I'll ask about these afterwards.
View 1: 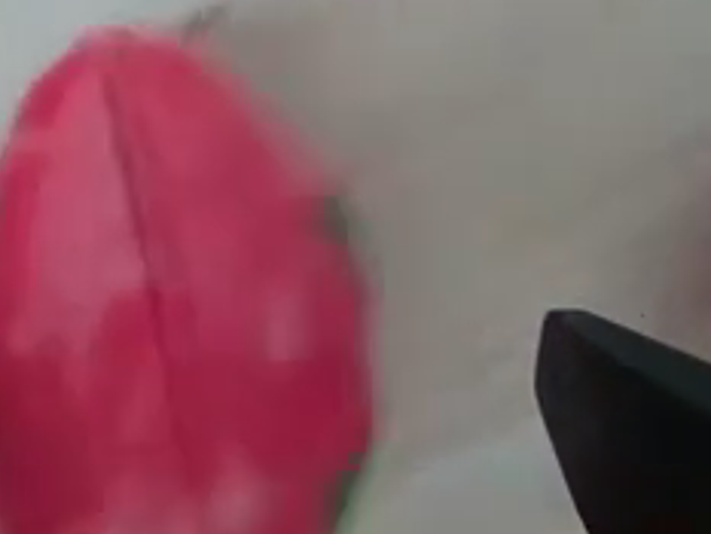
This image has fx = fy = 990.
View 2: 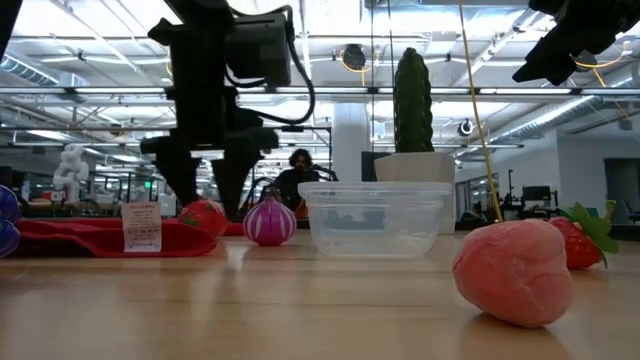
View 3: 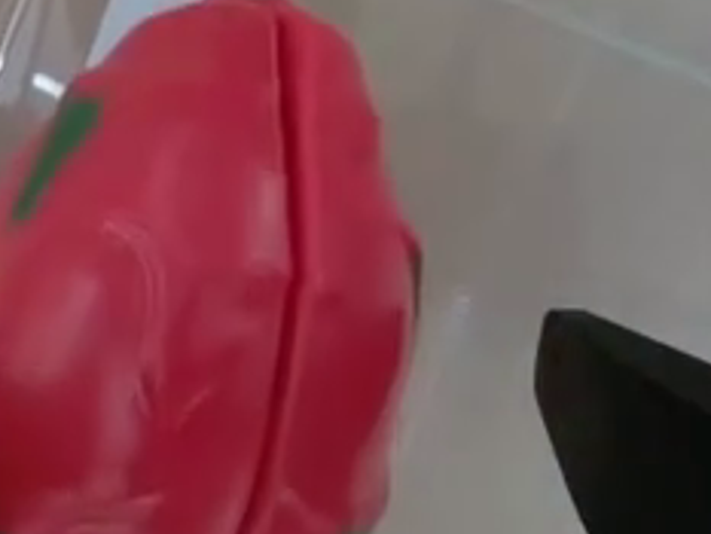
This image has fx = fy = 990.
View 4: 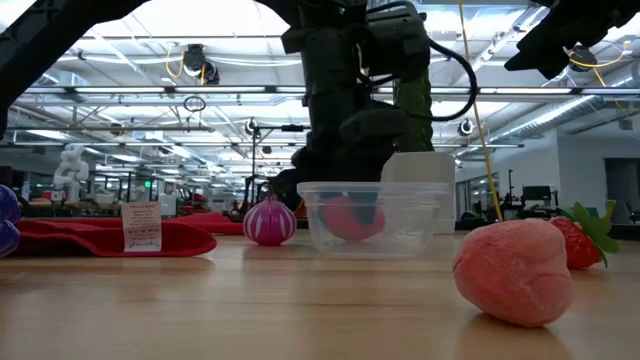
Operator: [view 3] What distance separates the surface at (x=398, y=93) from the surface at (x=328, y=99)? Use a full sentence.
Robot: The vector from the surface at (x=398, y=93) to the surface at (x=328, y=99) has a length of 38 mm.
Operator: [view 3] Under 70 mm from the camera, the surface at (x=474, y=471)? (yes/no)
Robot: No
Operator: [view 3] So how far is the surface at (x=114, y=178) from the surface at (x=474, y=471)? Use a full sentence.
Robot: The direct distance between the surface at (x=114, y=178) and the surface at (x=474, y=471) works out to 78 mm.
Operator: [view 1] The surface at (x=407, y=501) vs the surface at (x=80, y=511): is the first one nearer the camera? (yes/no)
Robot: No
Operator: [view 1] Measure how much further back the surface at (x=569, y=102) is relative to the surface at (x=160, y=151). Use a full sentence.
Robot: Seen from the camera, the surface at (x=569, y=102) lies further off than the surface at (x=160, y=151) by about 39 mm.
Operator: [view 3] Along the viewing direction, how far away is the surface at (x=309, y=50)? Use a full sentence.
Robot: Seen from the camera, the surface at (x=309, y=50) lies at a depth of 92 mm.
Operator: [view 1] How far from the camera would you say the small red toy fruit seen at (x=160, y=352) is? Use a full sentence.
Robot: From the lens, the small red toy fruit seen at (x=160, y=352) is about 98 mm away.
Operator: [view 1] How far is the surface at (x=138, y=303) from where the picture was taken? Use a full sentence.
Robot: The surface at (x=138, y=303) lies at roughly 98 mm from the camera.
